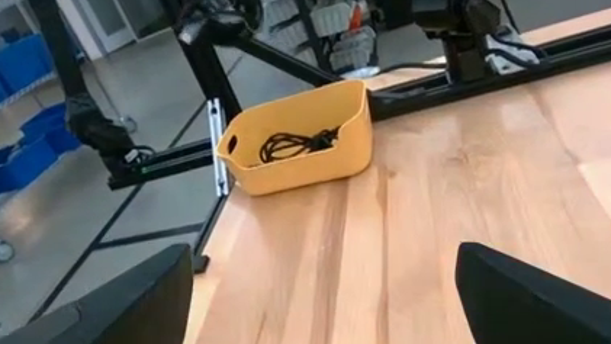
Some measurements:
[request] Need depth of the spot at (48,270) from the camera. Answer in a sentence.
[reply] In camera coordinates, the spot at (48,270) has a depth of 238.6 centimeters.
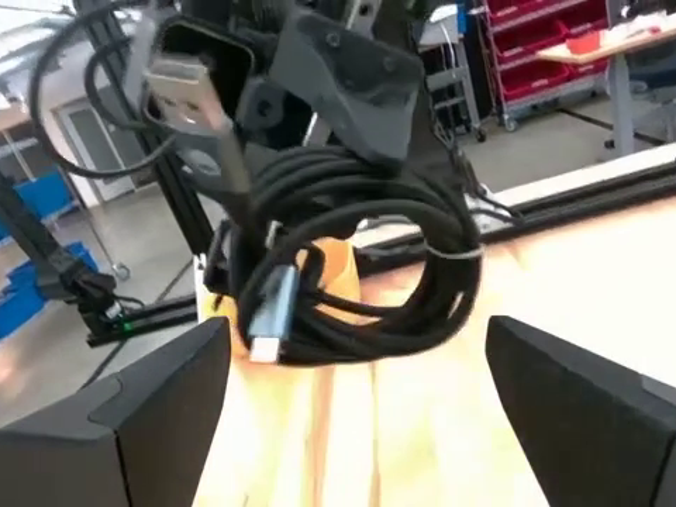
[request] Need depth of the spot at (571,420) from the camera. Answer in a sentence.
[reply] In camera coordinates, the spot at (571,420) has a depth of 7.8 centimeters.
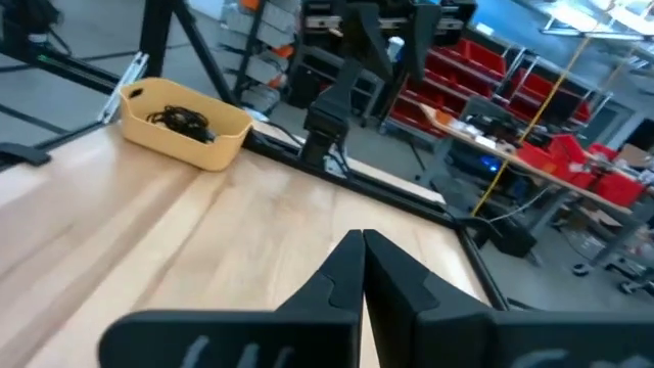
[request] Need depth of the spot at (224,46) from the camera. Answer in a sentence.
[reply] In camera coordinates, the spot at (224,46) has a depth of 241.8 centimeters.
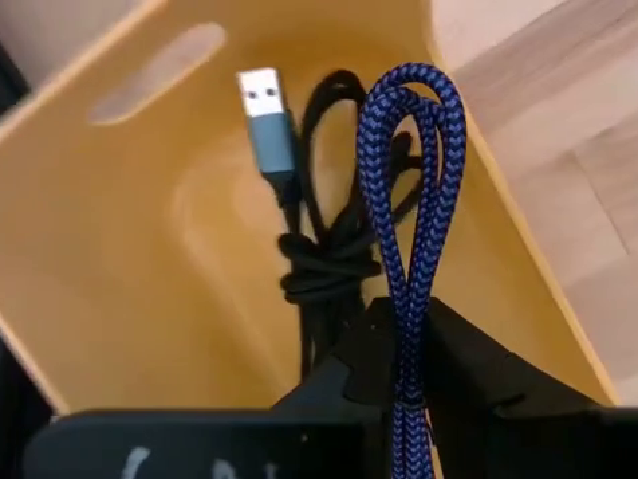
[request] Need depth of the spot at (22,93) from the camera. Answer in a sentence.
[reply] In camera coordinates, the spot at (22,93) has a depth of 19.5 centimeters.
